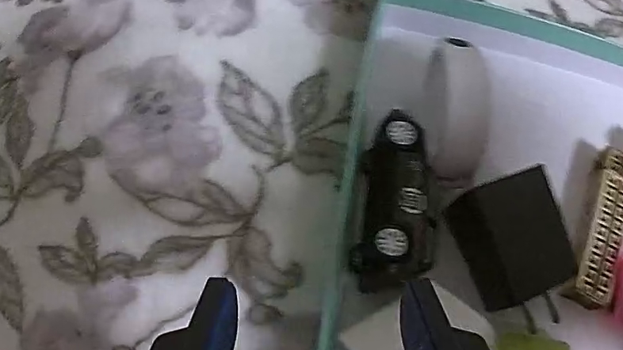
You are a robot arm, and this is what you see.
Suppose you trimmed away the left half of the picture. Would most of the black charger remain?
A. yes B. no
A
A curtain drawn across the picture starting from the left side would cover which first, the black charger or the black toy car?
A. the black toy car B. the black charger
A
